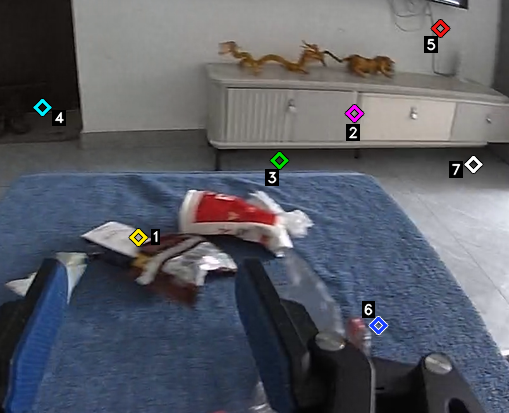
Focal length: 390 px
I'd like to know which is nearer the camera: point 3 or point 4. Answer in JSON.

{"value": "point 3"}

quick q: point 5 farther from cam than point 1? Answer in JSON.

{"value": true}

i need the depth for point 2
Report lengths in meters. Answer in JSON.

{"value_m": 1.6}

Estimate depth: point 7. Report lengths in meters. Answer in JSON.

{"value_m": 2.0}

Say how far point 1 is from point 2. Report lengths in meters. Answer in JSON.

{"value_m": 1.4}

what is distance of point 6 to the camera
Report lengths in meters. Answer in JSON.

{"value_m": 0.4}

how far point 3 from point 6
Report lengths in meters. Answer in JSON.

{"value_m": 1.5}

